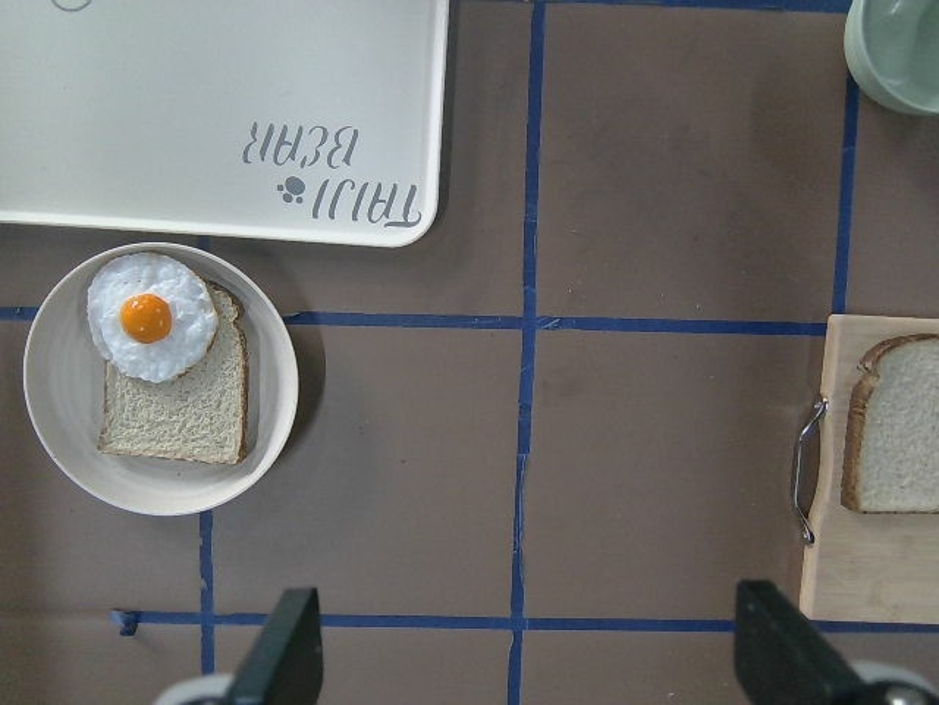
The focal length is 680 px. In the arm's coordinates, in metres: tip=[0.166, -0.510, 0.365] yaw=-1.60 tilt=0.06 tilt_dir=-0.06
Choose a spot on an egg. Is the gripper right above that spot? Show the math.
Egg: pixel (151, 312)
Going straight down, the gripper lands at: (489, 412)
Gap right in the image ≈ -0.235 m
Gap up in the image ≈ 0.079 m
Image right, in the arm's axes = (cos(yaw), sin(yaw)) = (cos(-1.60), sin(-1.60)) = (-0.029, -1.000)
Image up, in the arm's axes = (-sin(yaw), cos(yaw)) = (1.000, -0.029)
Move = gap right × image right + gap up × image up = -0.235 × (-0.029, -1.000) + 0.079 × (1.000, -0.029) = (0.086, 0.233) m
New position = tip + move = (0.166, -0.510) + (0.086, 0.233) = (0.252, -0.277) m
Length of the move = √(0.086² + 0.233²) = 0.248 m
Lined up (within 0.02 m)? 0.248 ≥ 0.02, so no
